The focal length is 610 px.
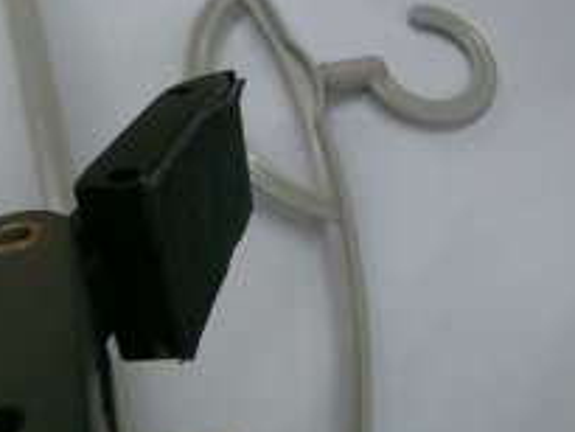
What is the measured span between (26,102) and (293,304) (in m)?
0.126

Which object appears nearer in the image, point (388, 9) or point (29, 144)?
point (29, 144)

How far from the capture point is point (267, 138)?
0.244 m

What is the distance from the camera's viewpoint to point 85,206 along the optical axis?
0.267ft

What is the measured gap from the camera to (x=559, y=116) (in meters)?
0.257

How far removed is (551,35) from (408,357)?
0.571ft

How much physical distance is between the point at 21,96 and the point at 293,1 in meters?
0.117

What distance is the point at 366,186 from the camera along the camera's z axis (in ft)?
0.782

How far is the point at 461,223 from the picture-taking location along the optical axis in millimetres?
234

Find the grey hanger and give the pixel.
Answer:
(340, 259)

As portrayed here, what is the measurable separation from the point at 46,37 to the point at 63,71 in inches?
0.71

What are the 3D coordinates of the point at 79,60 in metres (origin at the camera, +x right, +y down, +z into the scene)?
(-0.080, -0.062, 0.254)

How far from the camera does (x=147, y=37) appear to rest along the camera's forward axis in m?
0.261

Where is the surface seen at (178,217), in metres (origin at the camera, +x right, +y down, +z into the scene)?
(-0.014, 0.000, 0.087)

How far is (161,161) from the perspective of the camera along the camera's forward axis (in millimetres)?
85

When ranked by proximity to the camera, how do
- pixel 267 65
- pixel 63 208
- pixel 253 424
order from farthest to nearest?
pixel 267 65 > pixel 63 208 > pixel 253 424

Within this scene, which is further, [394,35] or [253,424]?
[394,35]

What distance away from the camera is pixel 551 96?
0.855 feet
